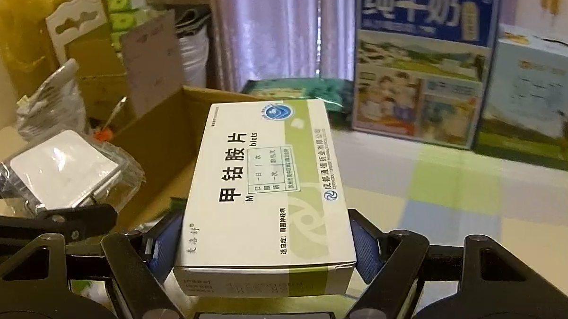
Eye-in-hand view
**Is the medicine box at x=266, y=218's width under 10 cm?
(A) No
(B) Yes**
B

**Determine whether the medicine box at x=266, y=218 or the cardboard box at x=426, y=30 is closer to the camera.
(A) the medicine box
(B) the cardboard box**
A

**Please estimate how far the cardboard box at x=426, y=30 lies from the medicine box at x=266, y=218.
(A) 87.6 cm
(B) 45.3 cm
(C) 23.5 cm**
B

